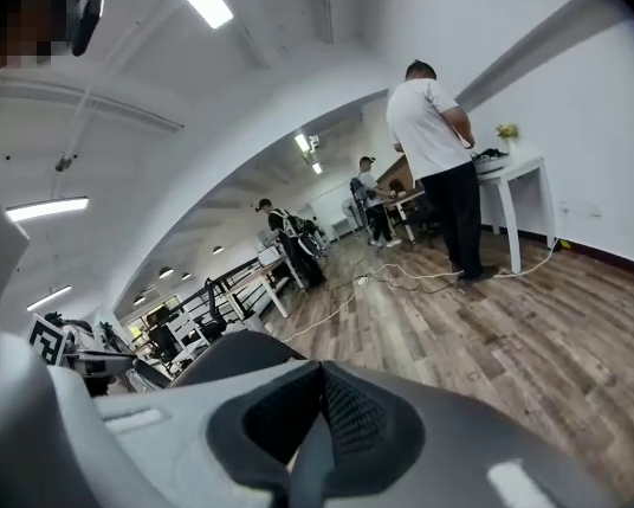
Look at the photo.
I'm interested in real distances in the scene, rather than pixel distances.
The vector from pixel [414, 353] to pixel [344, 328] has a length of 0.75 metres.
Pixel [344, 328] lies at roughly 1.58 metres from the camera.
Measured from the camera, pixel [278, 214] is 2.99 metres away.
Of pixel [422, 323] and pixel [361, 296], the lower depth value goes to pixel [422, 323].
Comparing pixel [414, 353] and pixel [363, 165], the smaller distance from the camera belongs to pixel [414, 353].
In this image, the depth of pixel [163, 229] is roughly 2.65 metres.
